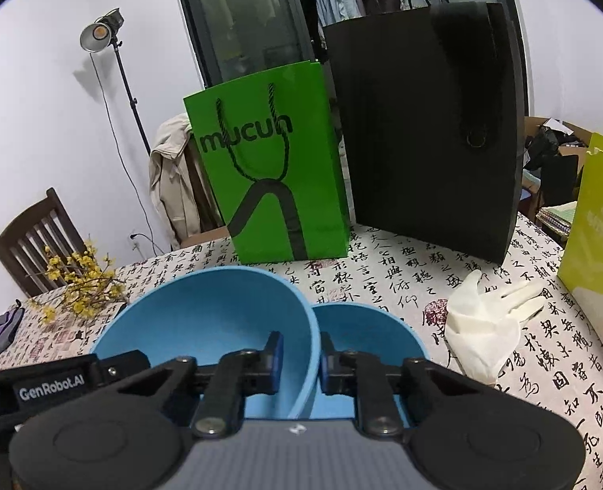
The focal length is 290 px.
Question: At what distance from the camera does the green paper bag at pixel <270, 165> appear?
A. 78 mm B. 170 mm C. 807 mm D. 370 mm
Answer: D

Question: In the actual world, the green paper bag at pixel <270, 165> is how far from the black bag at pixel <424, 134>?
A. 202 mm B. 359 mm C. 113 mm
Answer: A

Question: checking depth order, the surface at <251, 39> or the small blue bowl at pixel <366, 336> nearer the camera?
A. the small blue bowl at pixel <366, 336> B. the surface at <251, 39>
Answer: A

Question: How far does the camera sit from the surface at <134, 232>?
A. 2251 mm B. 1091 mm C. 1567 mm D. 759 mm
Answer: C

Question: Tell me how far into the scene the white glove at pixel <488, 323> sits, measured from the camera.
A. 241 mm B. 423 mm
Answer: A

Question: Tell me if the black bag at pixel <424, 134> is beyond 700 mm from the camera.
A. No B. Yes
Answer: A

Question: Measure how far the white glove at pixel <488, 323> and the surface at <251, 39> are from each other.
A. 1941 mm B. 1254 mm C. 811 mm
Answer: A

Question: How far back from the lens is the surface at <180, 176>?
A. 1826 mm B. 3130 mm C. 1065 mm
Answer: C

